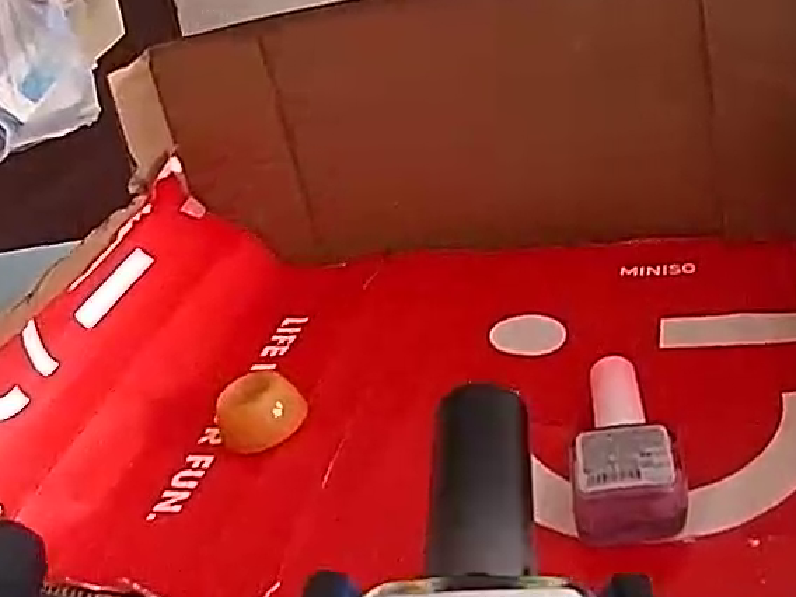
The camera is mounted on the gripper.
Input: The pink nail polish bottle located at (632,496) would end up on which side, right or left, if the picture were turned through 360°?
[A] left [B] right
Output: B
Input: If you read the photo like a line of English text, does the pink nail polish bottle located at (632,496) come before or after the middle?
[A] after [B] before
Output: A
